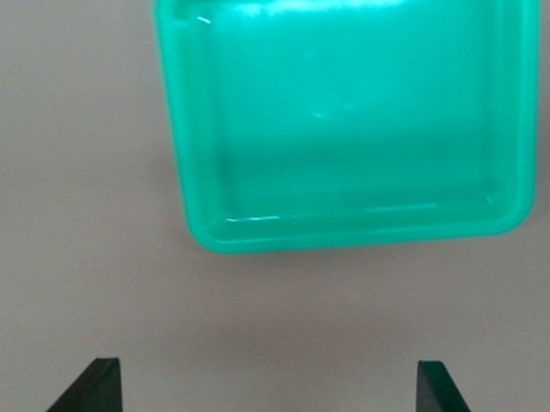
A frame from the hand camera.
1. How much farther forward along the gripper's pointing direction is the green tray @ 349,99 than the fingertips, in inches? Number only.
13.0
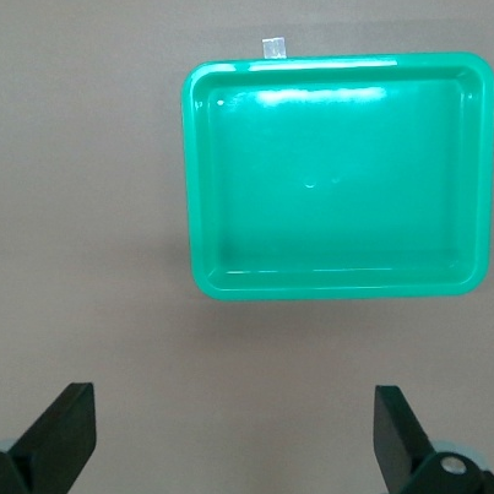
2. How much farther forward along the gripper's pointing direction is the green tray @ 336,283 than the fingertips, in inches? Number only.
15.0
